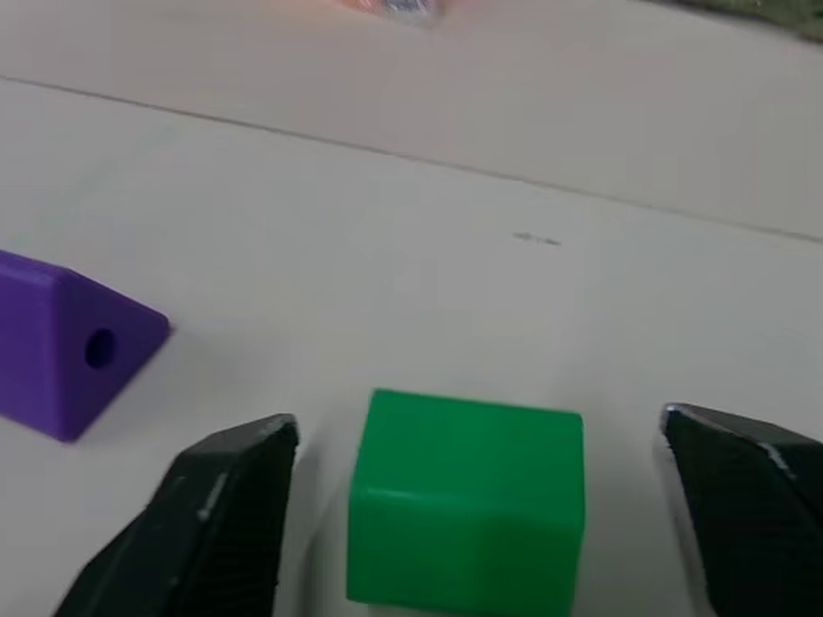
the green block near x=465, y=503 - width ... 3 cm
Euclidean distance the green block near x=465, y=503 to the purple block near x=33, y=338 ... 8 cm
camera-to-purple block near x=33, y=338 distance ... 11 cm
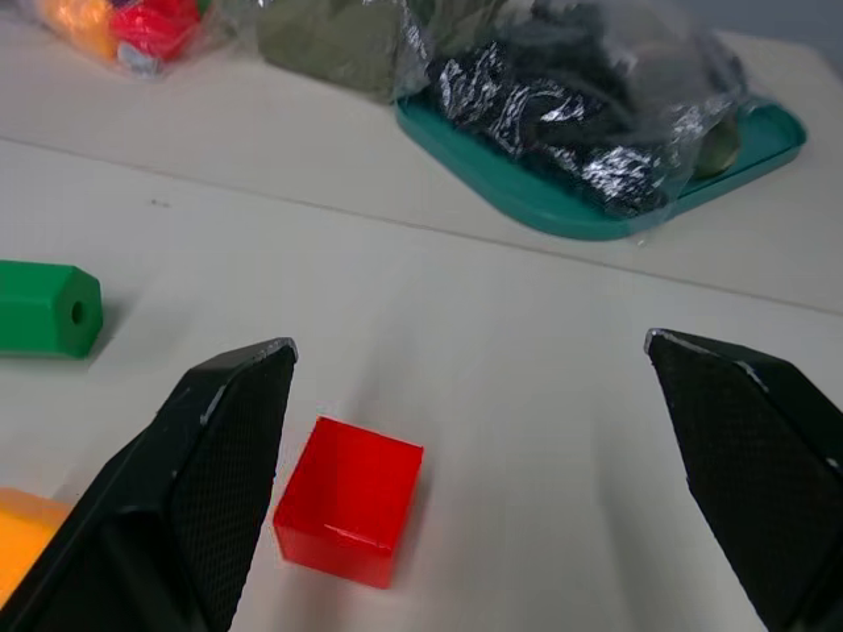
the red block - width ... 3 cm
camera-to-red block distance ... 12 cm
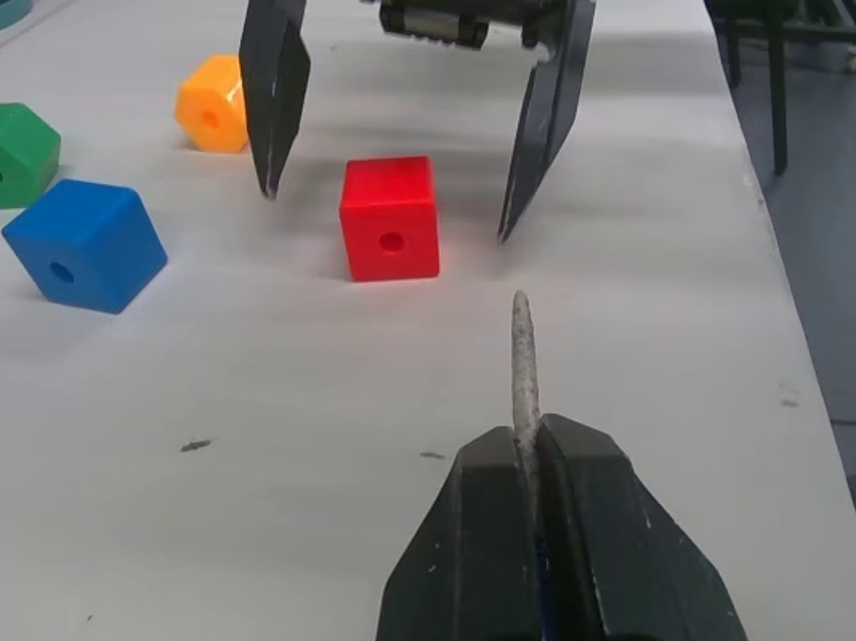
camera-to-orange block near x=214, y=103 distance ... 25 cm
